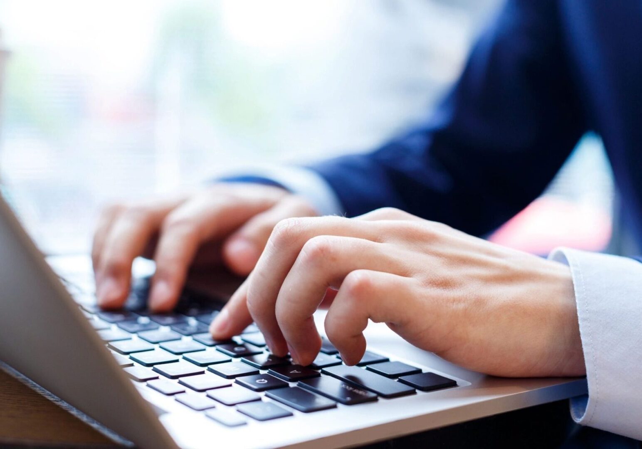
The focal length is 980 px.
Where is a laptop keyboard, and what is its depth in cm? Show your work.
Position in the image: (241, 365)
Edge pixels: (100, 336), (456, 385)
Size in pixels = √((456 - 100)² + (385 - 336)²) = 359 px
Real size ≈ 16.0 cm
Depth = focal length × real size / size in pixels = 980 × 16.0 / 359 = 43.7 cm
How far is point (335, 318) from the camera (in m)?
0.431
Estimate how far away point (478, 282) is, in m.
0.466
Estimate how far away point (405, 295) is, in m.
0.433
